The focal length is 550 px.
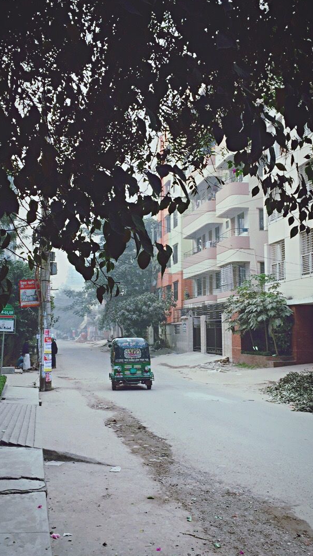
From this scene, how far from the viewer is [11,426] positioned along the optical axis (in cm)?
1103

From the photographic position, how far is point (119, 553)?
4.92 meters

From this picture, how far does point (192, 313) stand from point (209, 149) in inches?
1507

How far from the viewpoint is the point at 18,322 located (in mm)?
33784

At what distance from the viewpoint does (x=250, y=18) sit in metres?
3.96

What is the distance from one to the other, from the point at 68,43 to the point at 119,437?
336 inches

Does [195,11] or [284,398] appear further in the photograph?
[284,398]

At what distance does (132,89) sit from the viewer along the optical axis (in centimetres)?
413

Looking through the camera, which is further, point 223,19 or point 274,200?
point 274,200

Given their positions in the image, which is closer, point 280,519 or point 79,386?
point 280,519

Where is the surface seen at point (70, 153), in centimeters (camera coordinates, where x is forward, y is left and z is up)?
(467, 73, 106)

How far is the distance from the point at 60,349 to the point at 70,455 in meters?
60.2

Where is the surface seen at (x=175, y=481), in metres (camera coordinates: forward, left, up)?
(7.49, -0.25, -2.77)

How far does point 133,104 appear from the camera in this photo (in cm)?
479

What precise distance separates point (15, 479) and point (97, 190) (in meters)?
5.10

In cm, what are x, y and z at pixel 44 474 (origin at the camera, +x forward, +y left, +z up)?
(773, 157, -277)

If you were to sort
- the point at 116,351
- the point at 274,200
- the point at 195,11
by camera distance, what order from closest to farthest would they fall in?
the point at 195,11 < the point at 274,200 < the point at 116,351

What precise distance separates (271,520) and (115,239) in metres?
4.27

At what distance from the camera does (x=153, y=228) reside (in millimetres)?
57067

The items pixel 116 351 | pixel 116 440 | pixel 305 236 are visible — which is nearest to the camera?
pixel 116 440

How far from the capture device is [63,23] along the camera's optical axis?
351 centimetres

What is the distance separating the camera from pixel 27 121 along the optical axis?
3.17 metres

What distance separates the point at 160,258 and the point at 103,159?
0.70m
